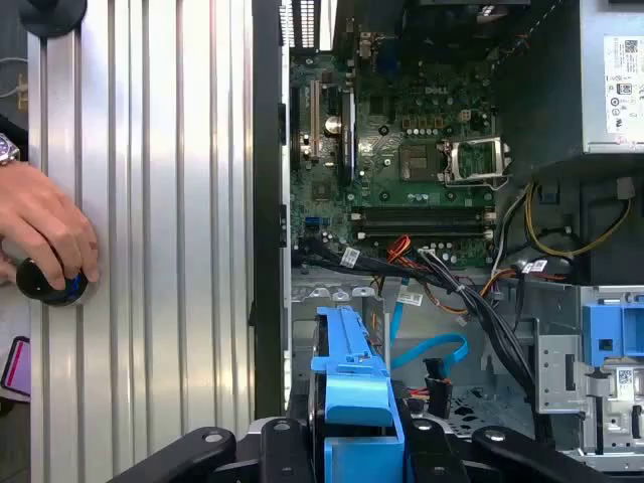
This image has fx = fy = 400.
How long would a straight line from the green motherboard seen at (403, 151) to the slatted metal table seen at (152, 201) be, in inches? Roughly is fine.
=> Around 12 inches.
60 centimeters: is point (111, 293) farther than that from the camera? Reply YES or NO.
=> NO
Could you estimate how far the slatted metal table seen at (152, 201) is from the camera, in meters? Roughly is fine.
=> Its depth is about 0.46 meters.
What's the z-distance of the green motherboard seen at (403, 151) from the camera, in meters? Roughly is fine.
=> About 0.45 meters.
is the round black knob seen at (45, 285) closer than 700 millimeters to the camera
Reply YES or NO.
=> YES
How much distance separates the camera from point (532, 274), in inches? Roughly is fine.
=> About 15 inches from the camera.
